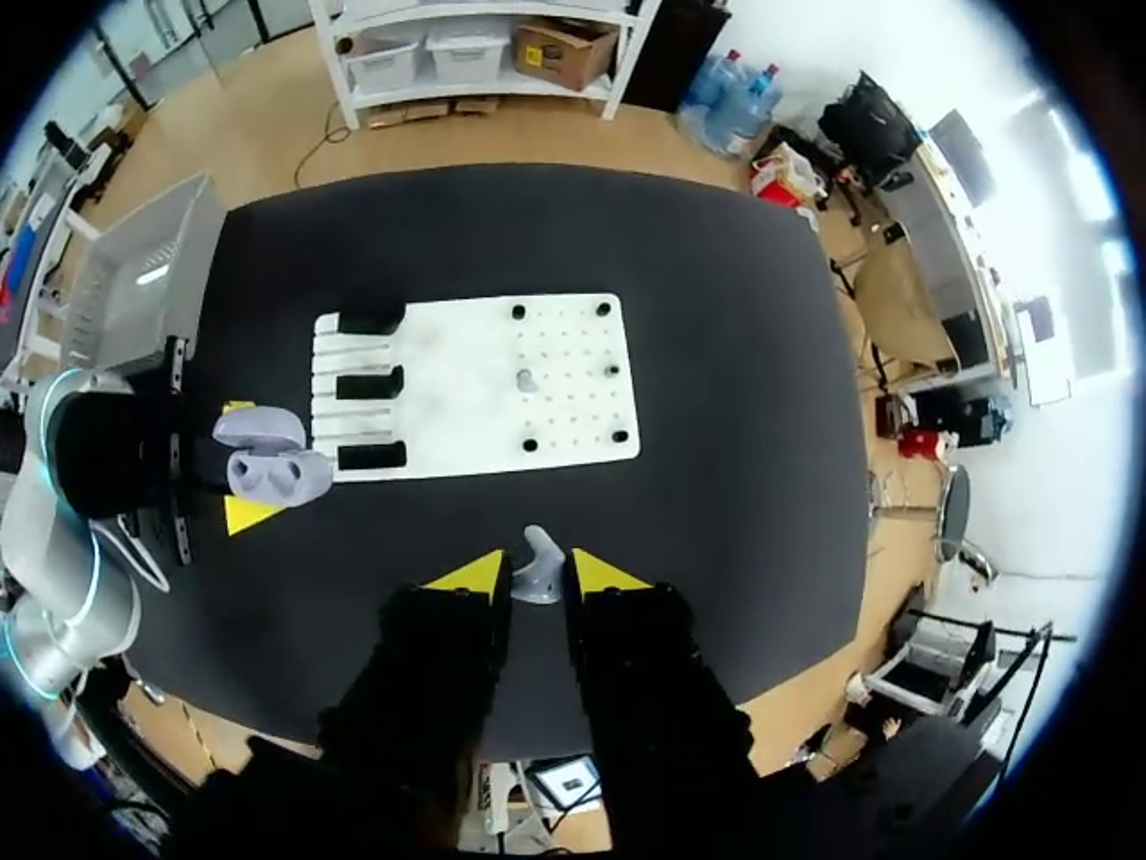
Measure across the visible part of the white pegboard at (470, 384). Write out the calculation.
Actual size ≈ 15.8 cm
Endpoints: (464, 299), (478, 473)
Size in pixels = √((478 - 464)² + (473 - 299)²) = 175 px
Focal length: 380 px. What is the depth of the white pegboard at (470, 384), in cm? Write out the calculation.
Depth = focal length × actual size / size in pixels = 380 × 15.8 / 175 = 34.3 cm
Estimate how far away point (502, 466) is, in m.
0.32
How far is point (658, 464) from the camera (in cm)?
34.6
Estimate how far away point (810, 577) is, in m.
0.36
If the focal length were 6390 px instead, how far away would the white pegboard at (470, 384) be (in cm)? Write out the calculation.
Depth = focal length × actual size / size in pixels = 6390 × 15.8 / 175 = 576.9 cm
